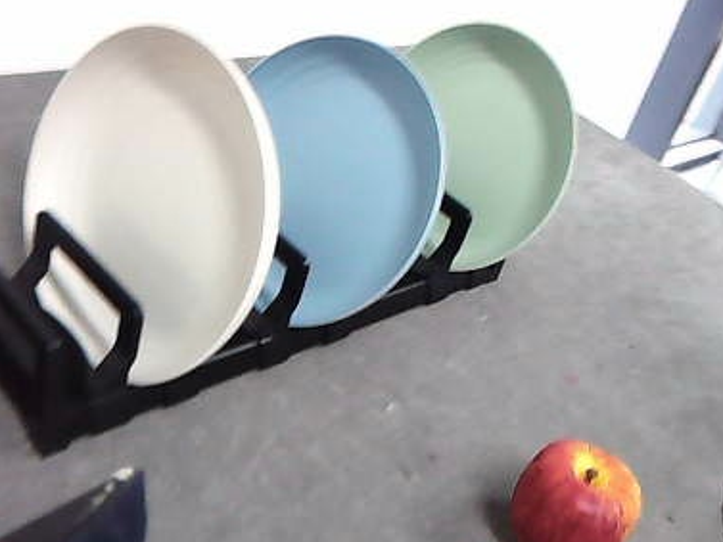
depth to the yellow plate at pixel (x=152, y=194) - 54.7 cm.
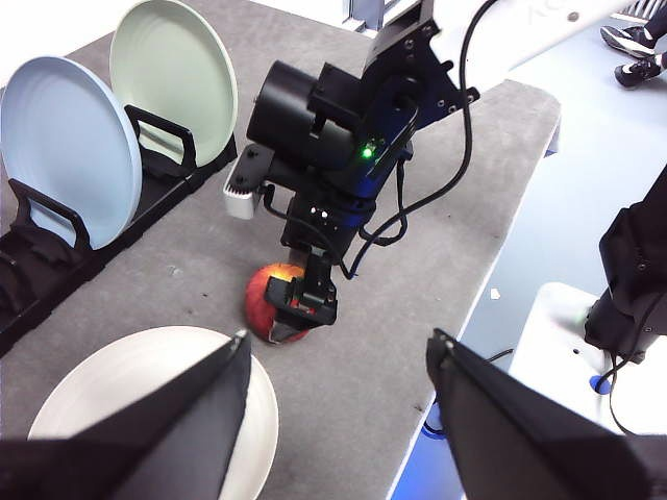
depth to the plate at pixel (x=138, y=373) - 43.5 cm.
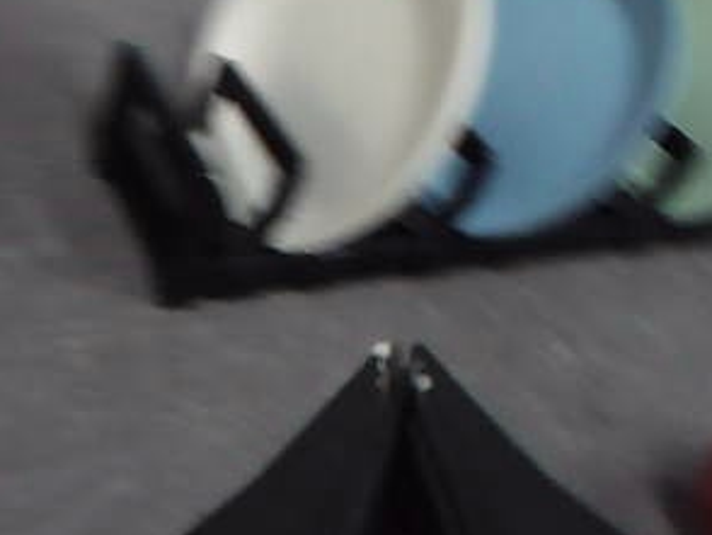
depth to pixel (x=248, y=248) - 53.8 cm.
